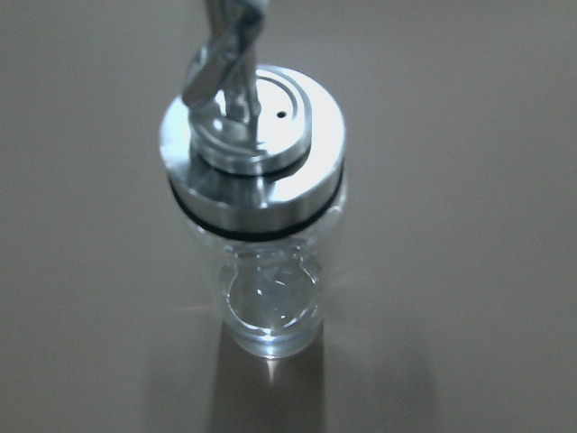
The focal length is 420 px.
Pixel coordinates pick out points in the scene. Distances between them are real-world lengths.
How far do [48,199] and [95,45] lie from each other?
157mm

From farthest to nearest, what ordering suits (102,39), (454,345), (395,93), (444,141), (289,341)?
1. (102,39)
2. (395,93)
3. (444,141)
4. (454,345)
5. (289,341)

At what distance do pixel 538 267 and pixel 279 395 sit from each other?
0.185 metres

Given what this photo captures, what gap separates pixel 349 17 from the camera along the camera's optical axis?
389 mm

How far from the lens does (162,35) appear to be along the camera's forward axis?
0.373 meters

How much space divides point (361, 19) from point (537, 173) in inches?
8.18

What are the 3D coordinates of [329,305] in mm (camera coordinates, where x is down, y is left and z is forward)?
(56, -25, 258)

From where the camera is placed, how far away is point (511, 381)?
23.8 centimetres

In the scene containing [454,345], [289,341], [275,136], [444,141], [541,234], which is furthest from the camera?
[444,141]

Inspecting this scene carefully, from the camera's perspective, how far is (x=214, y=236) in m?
0.115

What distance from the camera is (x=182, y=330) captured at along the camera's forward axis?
0.248 metres

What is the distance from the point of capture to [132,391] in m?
0.232

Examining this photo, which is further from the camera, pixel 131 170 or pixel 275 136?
pixel 131 170

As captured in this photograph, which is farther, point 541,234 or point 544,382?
point 541,234

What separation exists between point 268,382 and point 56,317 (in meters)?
0.133

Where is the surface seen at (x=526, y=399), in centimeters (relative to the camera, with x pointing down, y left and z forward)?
(10.4, -13.3, 23.4)

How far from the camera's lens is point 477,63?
1.194 ft

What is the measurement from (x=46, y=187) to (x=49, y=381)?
0.439 feet

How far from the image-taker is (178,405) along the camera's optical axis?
229mm

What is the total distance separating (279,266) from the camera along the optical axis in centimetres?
13.6

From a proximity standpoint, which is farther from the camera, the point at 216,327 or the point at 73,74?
the point at 73,74

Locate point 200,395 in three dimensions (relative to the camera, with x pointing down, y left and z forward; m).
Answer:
(0.100, 0.049, 0.231)

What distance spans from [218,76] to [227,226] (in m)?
0.038
